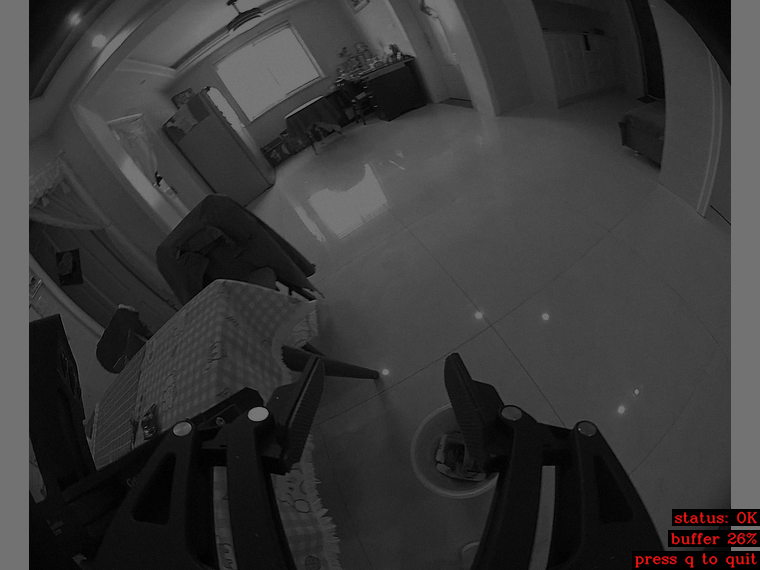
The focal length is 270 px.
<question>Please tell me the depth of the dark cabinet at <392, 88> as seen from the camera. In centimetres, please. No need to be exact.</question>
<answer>~270 centimeters</answer>
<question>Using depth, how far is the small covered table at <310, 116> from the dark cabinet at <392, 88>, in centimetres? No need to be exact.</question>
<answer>~112 centimeters</answer>
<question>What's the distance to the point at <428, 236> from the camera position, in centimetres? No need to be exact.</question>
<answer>~137 centimeters</answer>
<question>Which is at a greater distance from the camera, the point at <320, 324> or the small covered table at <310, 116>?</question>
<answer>the small covered table at <310, 116></answer>
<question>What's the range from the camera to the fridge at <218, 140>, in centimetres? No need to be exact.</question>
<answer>~252 centimeters</answer>
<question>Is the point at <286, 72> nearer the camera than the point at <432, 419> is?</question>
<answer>no</answer>
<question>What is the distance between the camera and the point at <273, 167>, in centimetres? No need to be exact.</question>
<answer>~380 centimeters</answer>
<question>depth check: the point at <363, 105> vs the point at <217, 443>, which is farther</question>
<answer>the point at <363, 105></answer>
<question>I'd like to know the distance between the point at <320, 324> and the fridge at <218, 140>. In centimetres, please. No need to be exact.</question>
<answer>~296 centimeters</answer>
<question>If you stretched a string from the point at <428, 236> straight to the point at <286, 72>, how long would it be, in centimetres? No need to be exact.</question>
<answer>~415 centimeters</answer>
